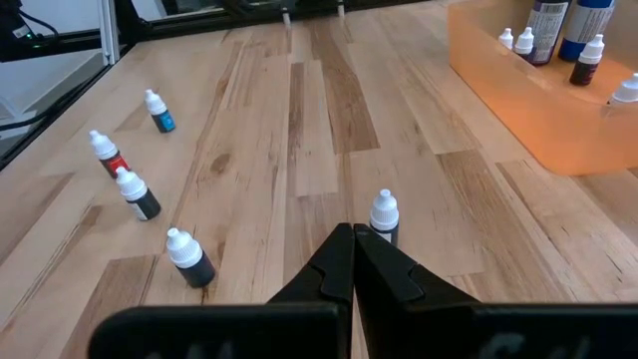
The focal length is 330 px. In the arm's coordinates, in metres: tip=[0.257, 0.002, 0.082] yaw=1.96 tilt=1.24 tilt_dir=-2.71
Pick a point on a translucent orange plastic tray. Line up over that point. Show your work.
Translucent orange plastic tray: at (576, 131)
Spot straight below the gripper: (366, 357)
Error right in the picture ≈ 0.160 m
Error up in the picture ≈ 0.122 m
Picture right, in the arm's axes = (cos(yaw), sin(yaw)) = (cos(1.96), sin(1.96)) = (-0.379, 0.925)
Picture up, in the arm's axes = (-sin(yaw), cos(yaw)) = (-0.925, -0.379)
Move = error right × picture right + error up × picture up = 0.160 × (-0.379, 0.925) + 0.122 × (-0.925, -0.379) = (-0.173, 0.102) m
New position = tip + move = (0.257, 0.002) + (-0.173, 0.102) = (0.084, 0.104) m
Distance to move = √((-0.173)² + 0.102²) = 0.201 m
Lined up to begin with (within 0.02 m)? 0.201 ≥ 0.02, so no
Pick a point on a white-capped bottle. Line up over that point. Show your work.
White-capped bottle: at (384, 212)
Spot straight below the gripper: (366, 357)
Error right in the picture ≈ 0.019 m
Error up in the picture ≈ 0.066 m
Picture right, in the arm's axes = (cos(yaw), sin(yaw)) = (cos(1.96), sin(1.96)) = (-0.379, 0.925)
Picture up, in the arm's axes = (-sin(yaw), cos(yaw)) = (-0.925, -0.379)
Move = error right × picture right + error up × picture up = 0.019 × (-0.379, 0.925) + 0.066 × (-0.925, -0.379) = (-0.068, -0.007) m
New position = tip + move = (0.257, 0.002) + (-0.068, -0.007) = (0.189, -0.005) m
Distance to move = √((-0.068)² + (-0.007)²) = 0.068 m
Lined up to begin with (within 0.02 m)? 0.068 ≥ 0.02, so no
